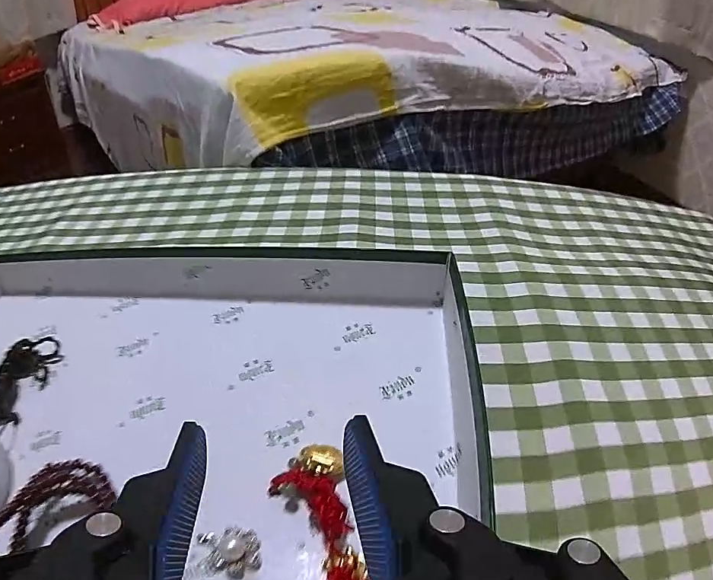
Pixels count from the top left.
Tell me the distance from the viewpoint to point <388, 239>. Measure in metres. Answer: about 0.354 m
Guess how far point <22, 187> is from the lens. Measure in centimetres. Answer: about 48.2 cm
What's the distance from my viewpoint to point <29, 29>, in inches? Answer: about 61.0 in
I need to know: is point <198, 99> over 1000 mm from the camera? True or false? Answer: false
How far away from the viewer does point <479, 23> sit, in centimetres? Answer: about 97.5 cm
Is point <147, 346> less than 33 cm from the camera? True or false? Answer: true
